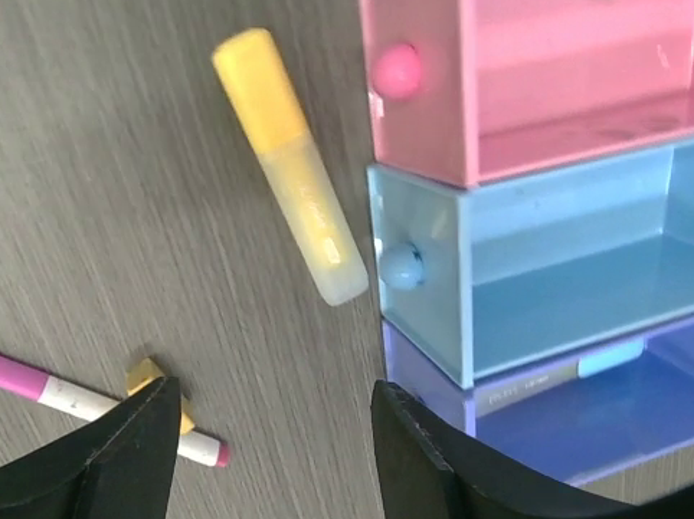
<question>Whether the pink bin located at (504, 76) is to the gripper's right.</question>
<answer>yep</answer>
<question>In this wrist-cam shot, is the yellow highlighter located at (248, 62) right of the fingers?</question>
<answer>nope</answer>
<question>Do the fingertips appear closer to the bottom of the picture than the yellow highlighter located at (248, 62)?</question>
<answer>yep</answer>
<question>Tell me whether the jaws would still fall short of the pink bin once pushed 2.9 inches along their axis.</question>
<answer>yep</answer>
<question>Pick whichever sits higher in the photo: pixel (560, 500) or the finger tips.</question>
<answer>the finger tips</answer>
